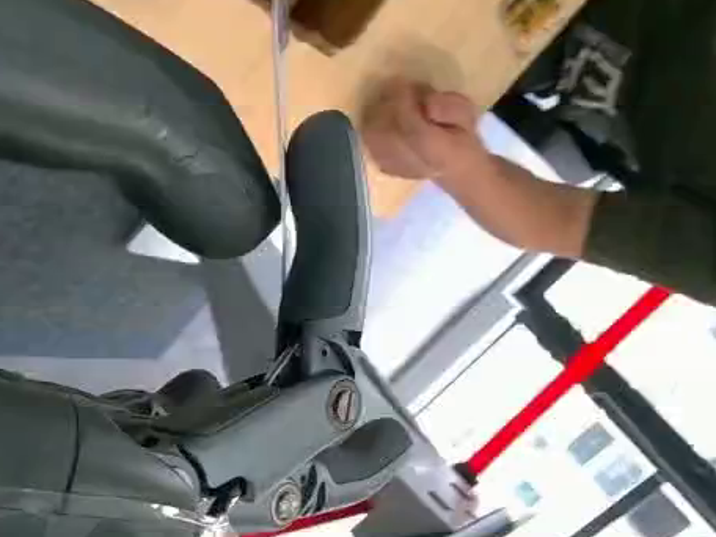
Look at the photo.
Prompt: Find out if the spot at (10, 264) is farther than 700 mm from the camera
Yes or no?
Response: Yes

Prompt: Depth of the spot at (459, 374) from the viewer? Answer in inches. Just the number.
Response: 149.4

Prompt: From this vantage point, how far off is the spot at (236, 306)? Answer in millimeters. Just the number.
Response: 1460

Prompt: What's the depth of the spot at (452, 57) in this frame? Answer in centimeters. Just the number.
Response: 61.1

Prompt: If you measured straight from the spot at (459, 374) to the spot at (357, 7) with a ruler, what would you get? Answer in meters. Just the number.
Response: 3.604

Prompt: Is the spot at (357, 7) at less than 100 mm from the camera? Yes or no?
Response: No

